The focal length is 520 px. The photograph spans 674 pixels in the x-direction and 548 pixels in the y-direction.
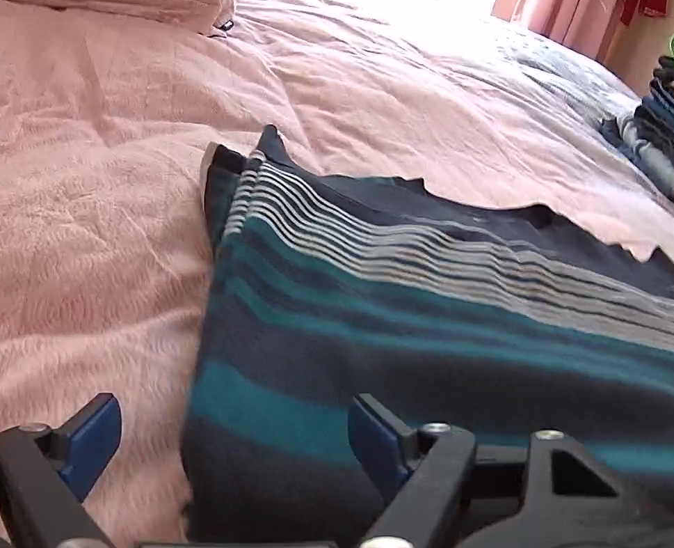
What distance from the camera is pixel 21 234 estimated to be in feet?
0.786

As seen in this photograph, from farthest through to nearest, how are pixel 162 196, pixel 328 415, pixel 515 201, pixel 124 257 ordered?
pixel 515 201
pixel 162 196
pixel 124 257
pixel 328 415

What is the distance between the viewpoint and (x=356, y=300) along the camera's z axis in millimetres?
261

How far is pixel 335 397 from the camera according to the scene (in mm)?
203

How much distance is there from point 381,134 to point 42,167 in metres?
0.329

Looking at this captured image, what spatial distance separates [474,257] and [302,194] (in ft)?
0.381

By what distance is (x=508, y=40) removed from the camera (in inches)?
43.98

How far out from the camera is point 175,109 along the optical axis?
433 mm

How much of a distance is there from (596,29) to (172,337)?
231.2 centimetres

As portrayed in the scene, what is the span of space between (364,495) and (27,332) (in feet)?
0.541

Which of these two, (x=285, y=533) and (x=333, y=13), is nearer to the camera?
(x=285, y=533)

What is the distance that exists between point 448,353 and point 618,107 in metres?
1.136

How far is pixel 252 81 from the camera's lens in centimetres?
53.4

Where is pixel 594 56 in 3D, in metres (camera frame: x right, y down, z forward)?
(1.161, -0.921, 1.933)

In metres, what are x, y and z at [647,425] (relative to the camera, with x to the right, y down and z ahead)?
(0.184, 0.084, 0.254)

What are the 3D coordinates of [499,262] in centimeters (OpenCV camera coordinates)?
(10.9, -0.8, 33.5)

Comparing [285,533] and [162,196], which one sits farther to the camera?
[162,196]

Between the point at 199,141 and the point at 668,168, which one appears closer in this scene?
the point at 199,141

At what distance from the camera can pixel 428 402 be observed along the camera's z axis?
0.222 m

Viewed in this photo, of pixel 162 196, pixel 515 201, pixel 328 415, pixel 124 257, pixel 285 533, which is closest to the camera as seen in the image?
pixel 285 533

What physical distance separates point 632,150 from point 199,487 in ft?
3.164

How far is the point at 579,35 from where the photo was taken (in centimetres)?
190.2

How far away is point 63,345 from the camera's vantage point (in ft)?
0.671
